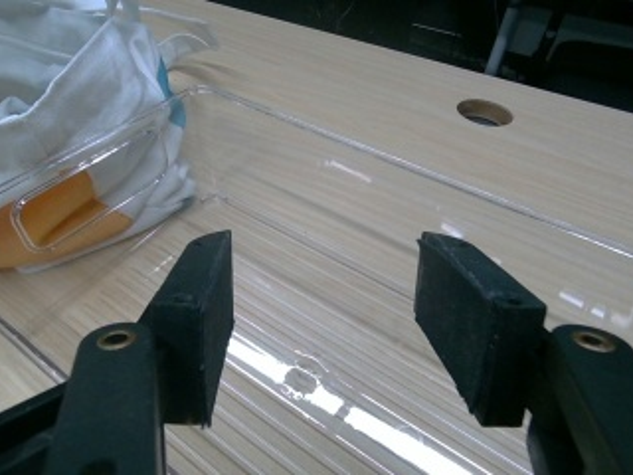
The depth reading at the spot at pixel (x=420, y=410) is 20 cm.
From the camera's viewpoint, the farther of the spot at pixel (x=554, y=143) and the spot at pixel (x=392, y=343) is the spot at pixel (x=554, y=143).
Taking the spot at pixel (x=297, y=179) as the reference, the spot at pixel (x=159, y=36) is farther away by 17 cm.
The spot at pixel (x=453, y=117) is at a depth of 39 cm.
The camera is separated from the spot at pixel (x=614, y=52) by 102 cm.
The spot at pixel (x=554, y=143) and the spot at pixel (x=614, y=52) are 87 cm apart.
